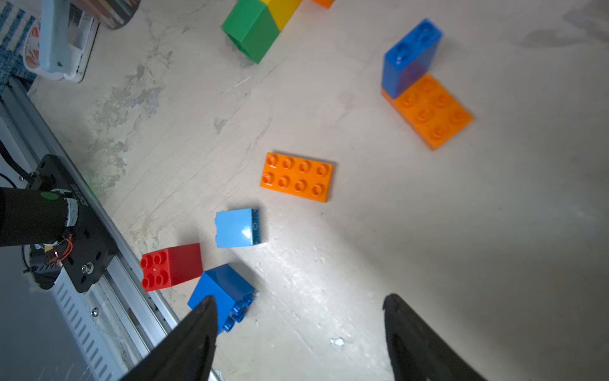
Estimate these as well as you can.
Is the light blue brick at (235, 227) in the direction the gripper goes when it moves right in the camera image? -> No.
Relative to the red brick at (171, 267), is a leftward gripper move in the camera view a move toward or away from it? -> Toward.
